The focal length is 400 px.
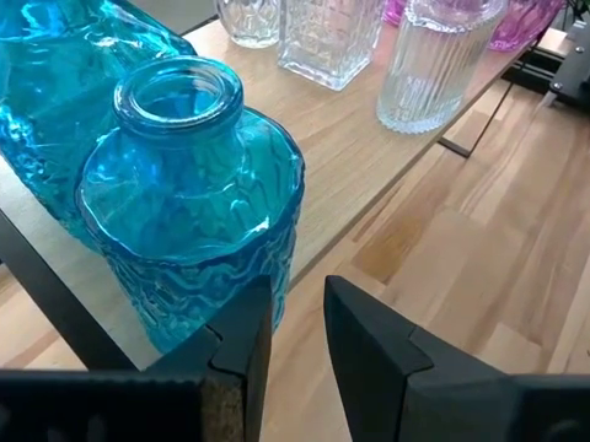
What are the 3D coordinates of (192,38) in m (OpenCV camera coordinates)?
(-0.077, -0.137, 0.294)

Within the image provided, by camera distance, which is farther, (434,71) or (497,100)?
(497,100)

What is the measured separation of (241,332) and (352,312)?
0.94 inches

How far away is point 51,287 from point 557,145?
53.1cm

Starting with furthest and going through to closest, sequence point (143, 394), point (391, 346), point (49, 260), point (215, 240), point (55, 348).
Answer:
1. point (55, 348)
2. point (49, 260)
3. point (215, 240)
4. point (391, 346)
5. point (143, 394)

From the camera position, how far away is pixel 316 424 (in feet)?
0.911

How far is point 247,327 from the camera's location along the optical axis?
0.240ft

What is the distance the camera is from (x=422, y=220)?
396mm

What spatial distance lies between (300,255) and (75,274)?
0.314 feet

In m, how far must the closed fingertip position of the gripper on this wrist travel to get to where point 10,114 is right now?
0.107

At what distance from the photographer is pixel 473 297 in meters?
0.350

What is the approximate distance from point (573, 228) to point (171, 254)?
0.430 m

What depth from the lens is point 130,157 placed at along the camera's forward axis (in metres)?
0.104

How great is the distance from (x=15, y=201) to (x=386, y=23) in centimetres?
29.4

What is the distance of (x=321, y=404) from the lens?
28.6cm

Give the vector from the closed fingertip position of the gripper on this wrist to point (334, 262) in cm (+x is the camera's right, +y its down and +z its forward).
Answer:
(3.3, 1.7, 24.8)

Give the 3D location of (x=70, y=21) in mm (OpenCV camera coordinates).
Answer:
(-74, -66, 126)

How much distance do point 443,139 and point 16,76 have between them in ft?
1.427

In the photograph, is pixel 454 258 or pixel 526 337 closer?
pixel 526 337

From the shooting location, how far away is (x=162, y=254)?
3.88 inches

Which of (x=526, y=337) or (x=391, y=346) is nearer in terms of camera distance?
(x=391, y=346)

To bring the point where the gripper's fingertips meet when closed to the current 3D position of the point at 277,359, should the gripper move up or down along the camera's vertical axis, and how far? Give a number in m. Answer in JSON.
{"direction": "down", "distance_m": 0.085}

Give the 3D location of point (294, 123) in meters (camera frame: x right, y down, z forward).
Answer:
(-0.001, -0.059, 0.243)

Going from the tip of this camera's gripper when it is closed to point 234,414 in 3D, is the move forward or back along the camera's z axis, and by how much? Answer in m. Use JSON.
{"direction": "back", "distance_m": 0.067}

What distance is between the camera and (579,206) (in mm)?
424

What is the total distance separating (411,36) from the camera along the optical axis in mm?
209

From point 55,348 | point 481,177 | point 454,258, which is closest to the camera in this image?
point 55,348
